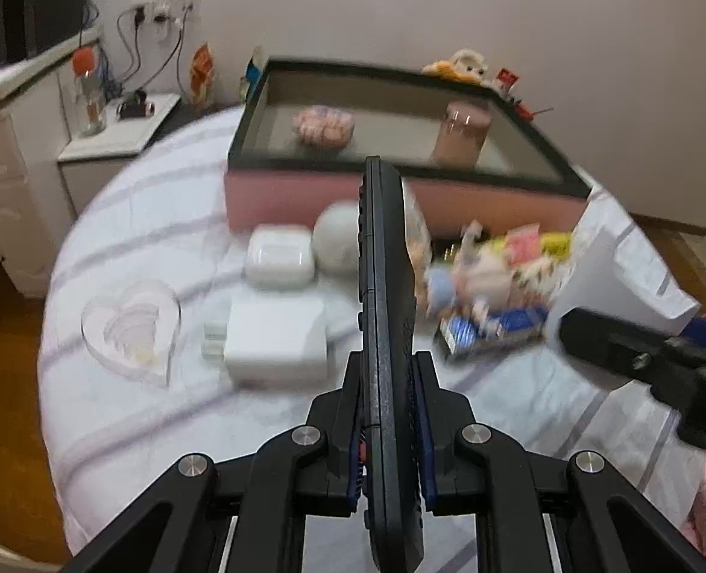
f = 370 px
Q: Need to know how much deeper the spot at <561, 414> is than the spot at <567, 348>. (Unit: centimeters)
A: 6.0
Q: How far away from the viewer does the spot at <287, 30> sit? (Unit: centimeters)
A: 95.6
Q: Please compute the straight-line distance between the spot at <448, 497> and the spot at <567, 348>. (Unit: centimeters)
A: 8.8
Q: Tell me the distance from the viewpoint to the spot at <371, 146>. (Unit: centimeters)
A: 34.9
Q: Find the distance between the spot at <161, 354> and the camera. (Unit: centimeters)
A: 17.8
Q: the depth at the spot at <448, 497>? (Unit: centimeters)
A: 6.2
